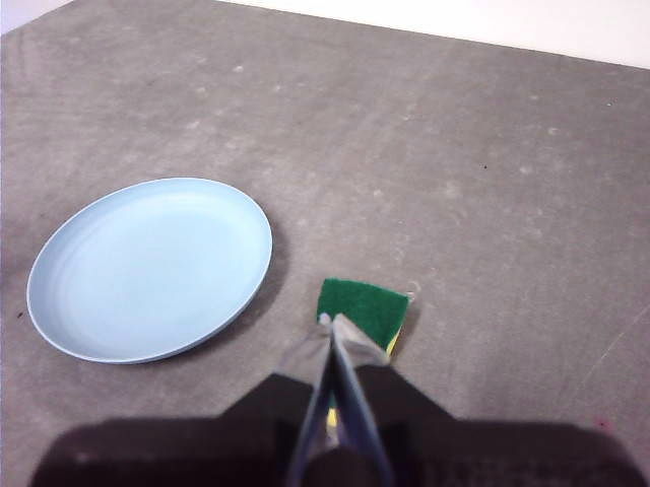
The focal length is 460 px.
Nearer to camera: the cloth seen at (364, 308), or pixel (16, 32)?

cloth seen at (364, 308)

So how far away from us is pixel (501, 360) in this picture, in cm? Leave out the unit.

34.3

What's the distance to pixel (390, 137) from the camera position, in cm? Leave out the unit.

53.6

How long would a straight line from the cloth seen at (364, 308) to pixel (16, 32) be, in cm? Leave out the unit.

80.9

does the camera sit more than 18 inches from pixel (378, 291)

No

